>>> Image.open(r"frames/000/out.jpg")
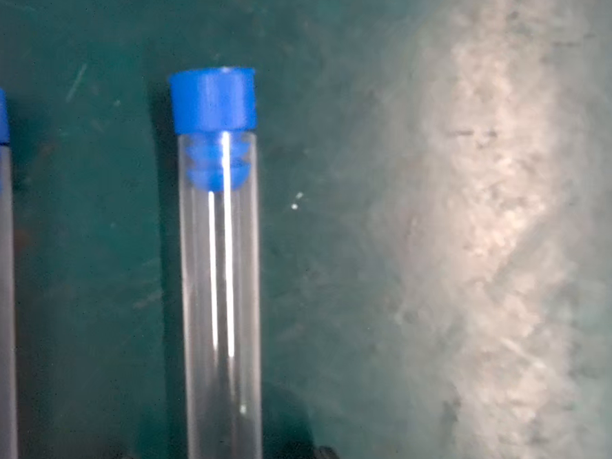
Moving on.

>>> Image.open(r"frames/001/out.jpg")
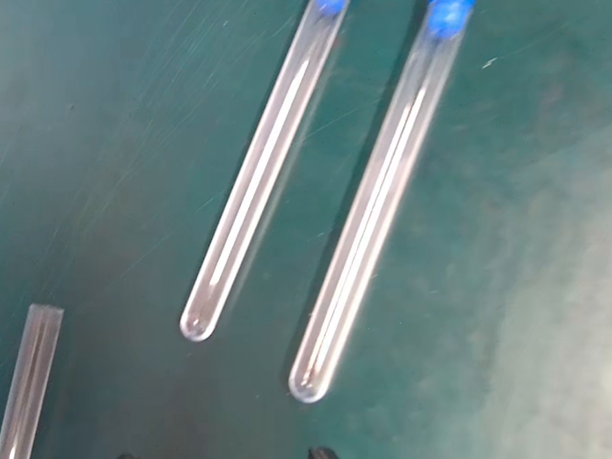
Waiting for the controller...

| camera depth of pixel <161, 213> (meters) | 0.20 |
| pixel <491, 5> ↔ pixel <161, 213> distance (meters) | 0.15 |
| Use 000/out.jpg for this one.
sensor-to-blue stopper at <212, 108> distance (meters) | 0.08 |
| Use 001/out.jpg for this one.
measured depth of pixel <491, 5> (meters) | 0.19 |
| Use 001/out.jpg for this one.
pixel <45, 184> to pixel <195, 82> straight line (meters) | 0.09 |
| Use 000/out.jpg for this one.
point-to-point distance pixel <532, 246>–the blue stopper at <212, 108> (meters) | 0.07 |
